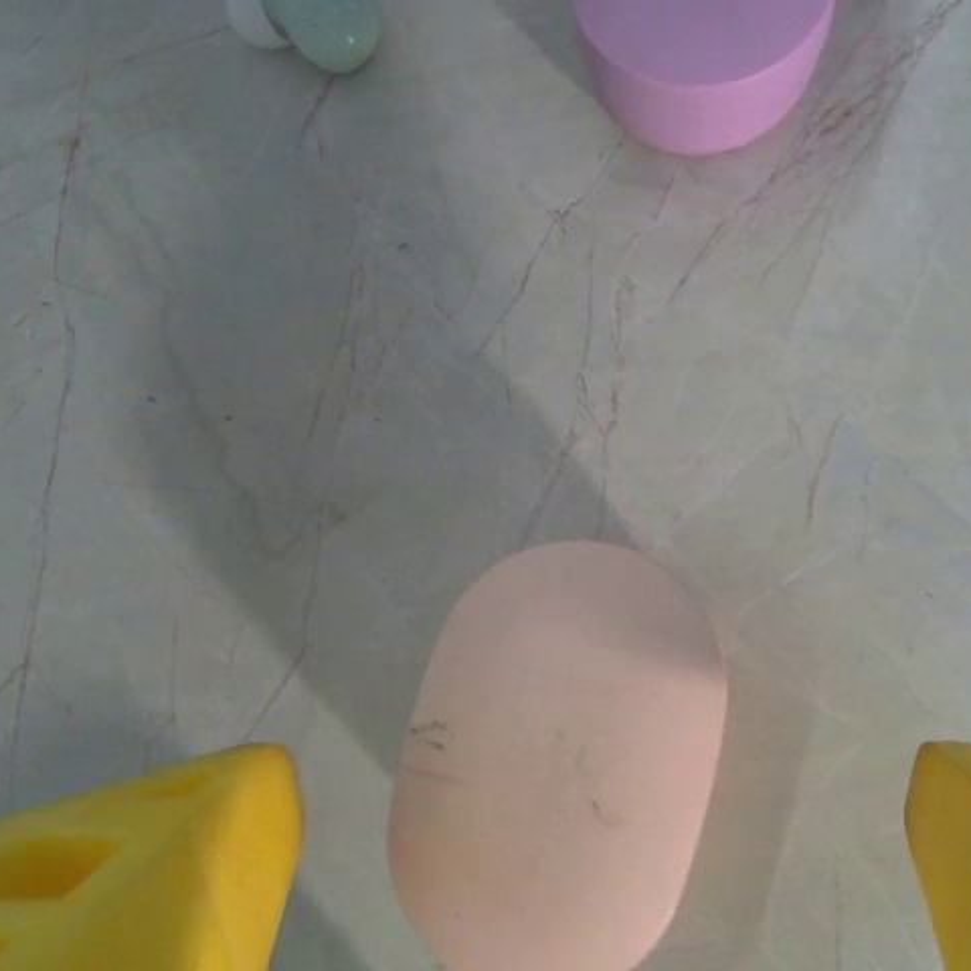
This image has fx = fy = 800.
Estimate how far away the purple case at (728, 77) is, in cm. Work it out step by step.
Real span ~ 3.2 cm
Endpoints: (599, 77), (810, 77)
Apparent span = 810 - 599 = 211 px
Distance from the camera = focal length * real span / apparent span = 800 * 3.2 / 211 = 12.1 cm
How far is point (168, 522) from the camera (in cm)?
13.7
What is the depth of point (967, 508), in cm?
12.4
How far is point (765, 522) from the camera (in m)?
0.127
